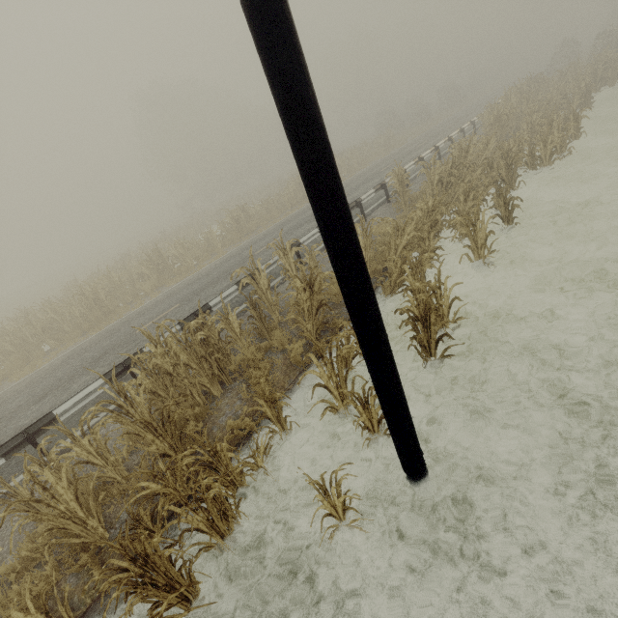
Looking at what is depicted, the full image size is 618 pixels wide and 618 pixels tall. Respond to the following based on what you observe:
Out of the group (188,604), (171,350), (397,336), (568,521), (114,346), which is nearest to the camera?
(568,521)

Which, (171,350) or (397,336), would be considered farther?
(397,336)

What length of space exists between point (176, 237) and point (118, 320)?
14729 millimetres

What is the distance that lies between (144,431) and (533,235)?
408 inches

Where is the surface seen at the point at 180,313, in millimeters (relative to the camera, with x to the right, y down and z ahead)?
(-4485, 151, 10750)

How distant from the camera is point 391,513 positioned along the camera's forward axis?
3875 mm

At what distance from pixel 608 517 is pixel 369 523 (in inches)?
97.5

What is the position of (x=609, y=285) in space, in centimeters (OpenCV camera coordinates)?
(582, -46, 598)

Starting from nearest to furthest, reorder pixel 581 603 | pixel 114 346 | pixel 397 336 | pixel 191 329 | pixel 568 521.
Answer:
pixel 581 603 → pixel 568 521 → pixel 191 329 → pixel 397 336 → pixel 114 346

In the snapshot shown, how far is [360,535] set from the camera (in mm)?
3785

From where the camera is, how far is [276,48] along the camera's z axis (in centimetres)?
176

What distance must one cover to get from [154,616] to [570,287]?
26.7 feet

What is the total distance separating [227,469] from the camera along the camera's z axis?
4.32m

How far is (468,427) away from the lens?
449 centimetres

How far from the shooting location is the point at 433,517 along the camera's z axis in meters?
3.69

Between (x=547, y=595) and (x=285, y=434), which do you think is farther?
(x=285, y=434)

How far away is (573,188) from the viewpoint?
399 inches

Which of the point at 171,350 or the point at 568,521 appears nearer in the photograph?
the point at 568,521

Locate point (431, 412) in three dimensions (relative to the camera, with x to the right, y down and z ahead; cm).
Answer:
(194, 165, 491)

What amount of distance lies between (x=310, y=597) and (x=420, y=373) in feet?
12.0
